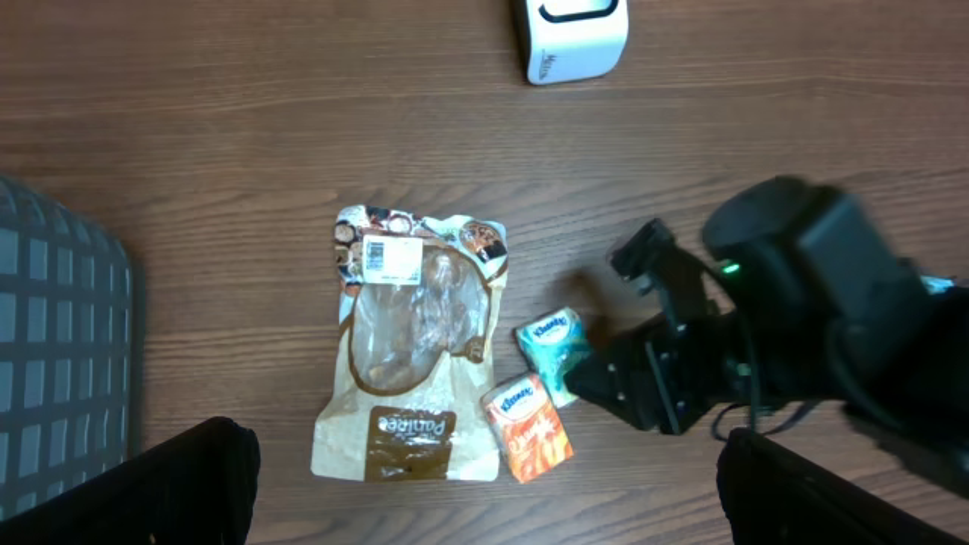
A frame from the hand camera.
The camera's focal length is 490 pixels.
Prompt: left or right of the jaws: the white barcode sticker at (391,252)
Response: left

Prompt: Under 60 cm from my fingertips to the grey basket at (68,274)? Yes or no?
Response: yes

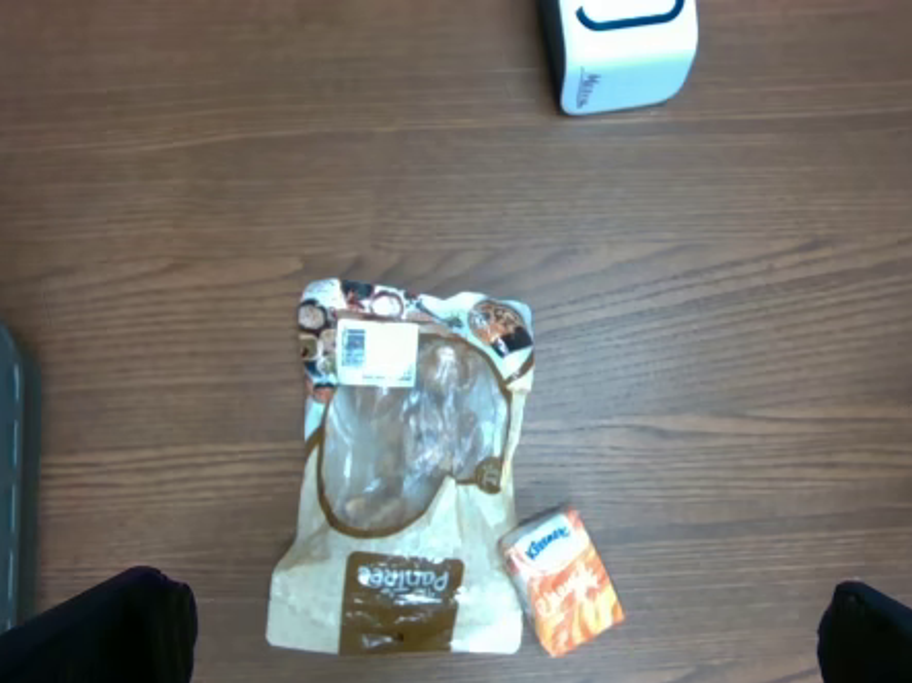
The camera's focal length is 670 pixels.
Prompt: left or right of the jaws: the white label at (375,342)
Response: left

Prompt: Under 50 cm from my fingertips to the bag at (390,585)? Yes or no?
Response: yes

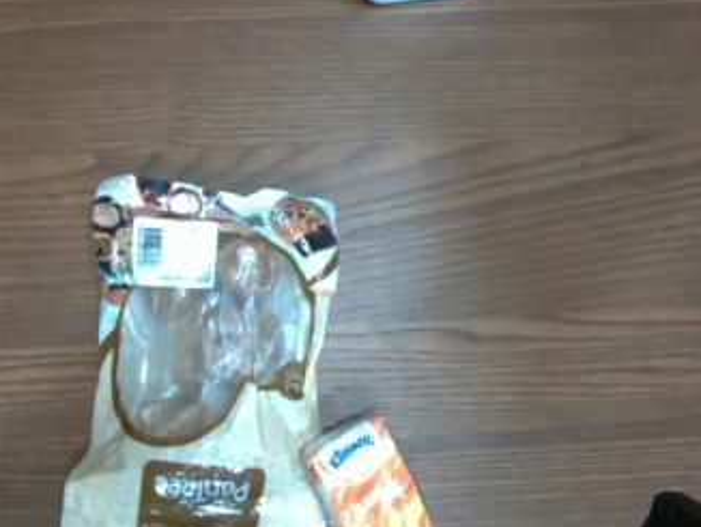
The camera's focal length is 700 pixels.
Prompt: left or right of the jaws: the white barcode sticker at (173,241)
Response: left

